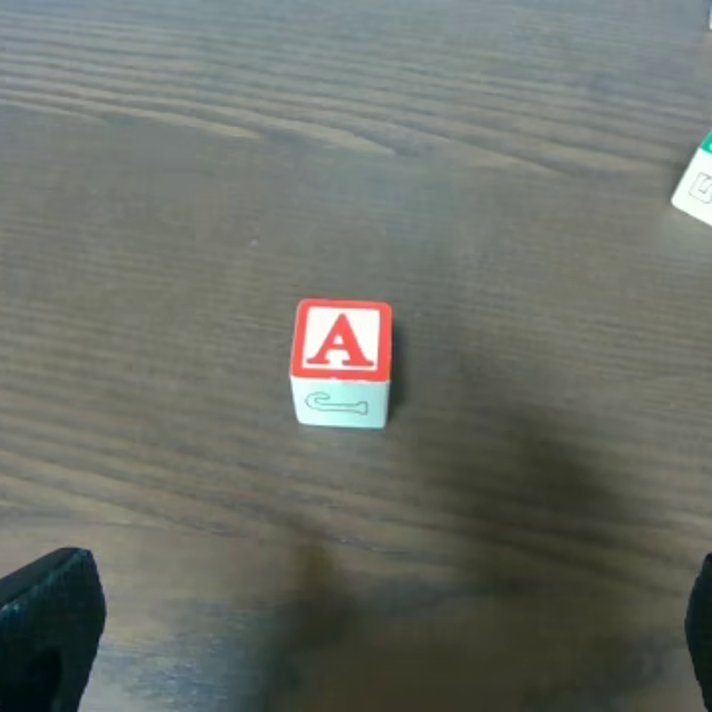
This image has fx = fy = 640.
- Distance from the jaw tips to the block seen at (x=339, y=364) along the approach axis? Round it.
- 10 centimeters.
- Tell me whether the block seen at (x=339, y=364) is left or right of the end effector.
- Left.
